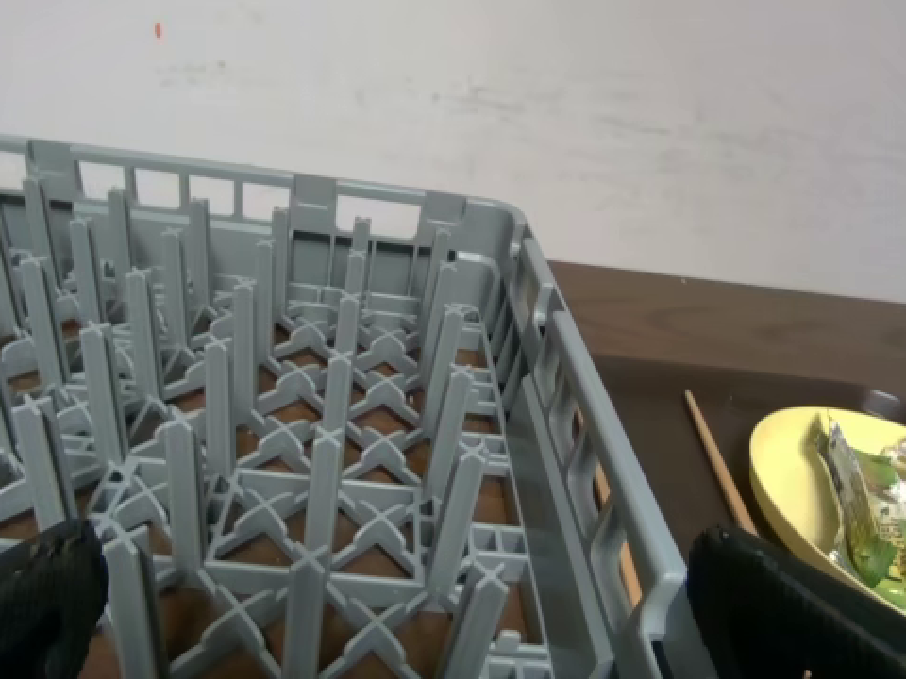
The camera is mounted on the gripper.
Quick check: is the end effector to the right of the plate located at (791, 483)? Answer: Nope
In terms of horizontal position, does the wooden chopstick located at (733, 498) sit left of the gripper? Answer: Nope
